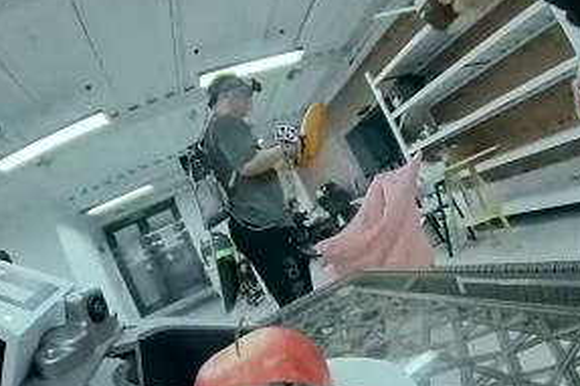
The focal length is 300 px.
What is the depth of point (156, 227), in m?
5.139
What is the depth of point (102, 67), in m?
2.481
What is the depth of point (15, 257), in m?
3.881
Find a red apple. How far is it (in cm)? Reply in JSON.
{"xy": [267, 356], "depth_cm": 15.0}
